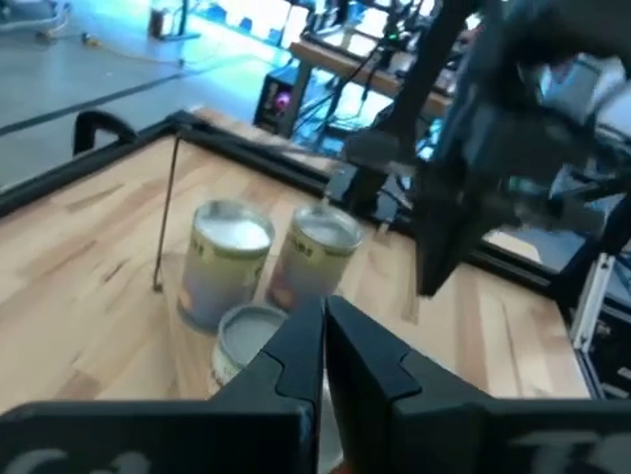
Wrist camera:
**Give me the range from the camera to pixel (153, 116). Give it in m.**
2.764 m

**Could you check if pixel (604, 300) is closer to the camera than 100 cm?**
Yes

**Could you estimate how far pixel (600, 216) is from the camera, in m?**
0.293 m

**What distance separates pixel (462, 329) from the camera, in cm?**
57.6 cm

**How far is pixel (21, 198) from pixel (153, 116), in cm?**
252.3 cm

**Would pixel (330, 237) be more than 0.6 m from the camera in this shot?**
No

